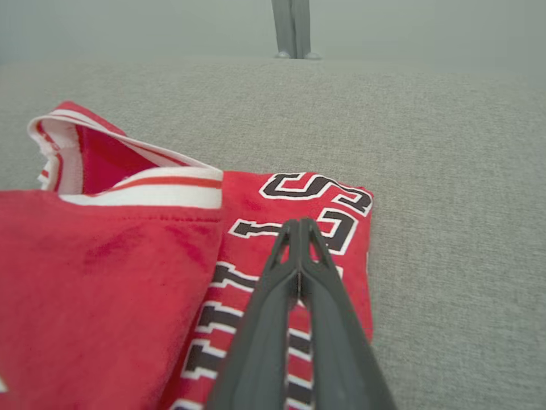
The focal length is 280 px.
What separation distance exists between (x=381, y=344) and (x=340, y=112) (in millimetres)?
188

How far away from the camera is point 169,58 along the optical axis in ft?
1.230

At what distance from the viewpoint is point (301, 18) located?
0.570 m

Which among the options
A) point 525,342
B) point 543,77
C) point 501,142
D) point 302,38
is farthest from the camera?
point 302,38

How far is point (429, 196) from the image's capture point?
0.595 ft

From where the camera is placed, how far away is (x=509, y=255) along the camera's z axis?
0.151m

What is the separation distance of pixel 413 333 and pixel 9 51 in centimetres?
125.4

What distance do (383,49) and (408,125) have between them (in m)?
0.440

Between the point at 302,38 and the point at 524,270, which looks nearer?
the point at 524,270

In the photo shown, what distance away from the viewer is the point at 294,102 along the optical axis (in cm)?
26.5

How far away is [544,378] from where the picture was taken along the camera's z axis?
0.118 meters

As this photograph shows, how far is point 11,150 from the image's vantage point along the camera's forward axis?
0.895ft

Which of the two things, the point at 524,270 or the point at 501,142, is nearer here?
the point at 524,270

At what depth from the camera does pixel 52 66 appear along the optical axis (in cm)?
40.3

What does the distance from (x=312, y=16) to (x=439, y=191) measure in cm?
53.3

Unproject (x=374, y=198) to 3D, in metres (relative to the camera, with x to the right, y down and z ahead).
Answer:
(0.068, -0.004, 0.184)

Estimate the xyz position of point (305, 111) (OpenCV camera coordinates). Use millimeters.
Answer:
(29, -85, 253)

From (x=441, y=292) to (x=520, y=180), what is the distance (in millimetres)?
110

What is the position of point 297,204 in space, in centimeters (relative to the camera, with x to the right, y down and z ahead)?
(1.4, 0.0, 15.5)

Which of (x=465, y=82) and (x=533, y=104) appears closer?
(x=533, y=104)

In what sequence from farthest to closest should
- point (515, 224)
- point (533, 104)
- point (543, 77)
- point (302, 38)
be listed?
1. point (302, 38)
2. point (543, 77)
3. point (533, 104)
4. point (515, 224)

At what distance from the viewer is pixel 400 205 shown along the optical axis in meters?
0.179

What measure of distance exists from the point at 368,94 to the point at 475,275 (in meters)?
0.186
